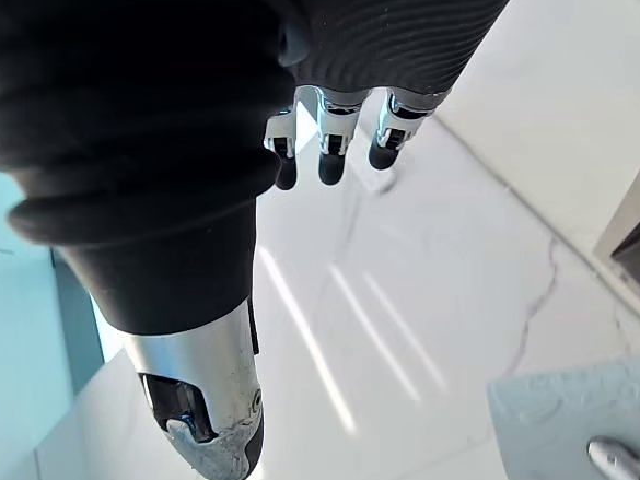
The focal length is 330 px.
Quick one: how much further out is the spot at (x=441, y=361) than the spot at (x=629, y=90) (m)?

Estimated 0.257 m.

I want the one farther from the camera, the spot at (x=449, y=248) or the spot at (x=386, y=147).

My answer is the spot at (x=449, y=248).

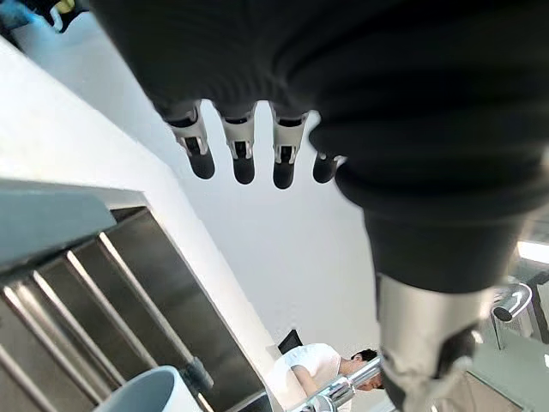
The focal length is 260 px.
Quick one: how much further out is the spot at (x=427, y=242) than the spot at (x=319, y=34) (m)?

Estimated 0.021 m.

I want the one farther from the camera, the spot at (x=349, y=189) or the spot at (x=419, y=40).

My answer is the spot at (x=349, y=189).

